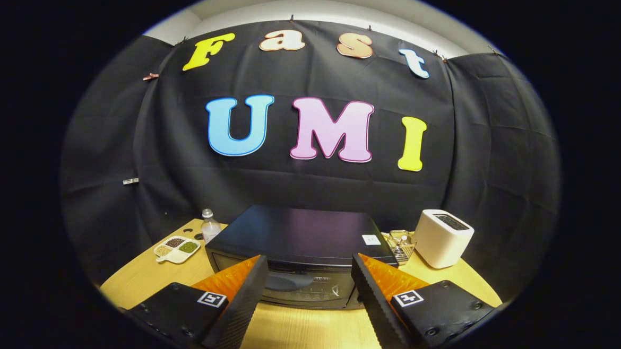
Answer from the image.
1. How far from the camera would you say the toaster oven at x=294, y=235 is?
30.5 centimeters
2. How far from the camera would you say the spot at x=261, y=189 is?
75.0 centimeters
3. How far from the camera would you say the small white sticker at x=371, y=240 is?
29.1 centimeters
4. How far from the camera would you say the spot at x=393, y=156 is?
76.5 centimeters
